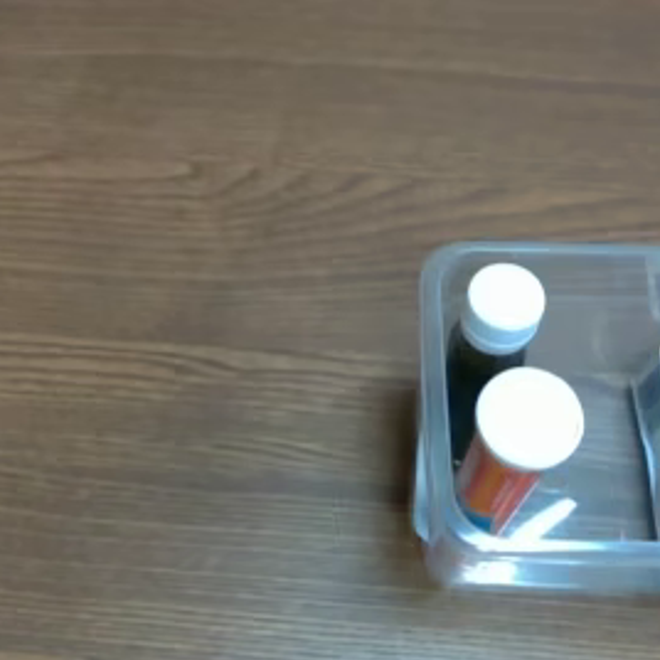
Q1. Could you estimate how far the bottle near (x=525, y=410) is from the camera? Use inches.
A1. 10.0

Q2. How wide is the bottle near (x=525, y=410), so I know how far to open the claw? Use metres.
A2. 0.027

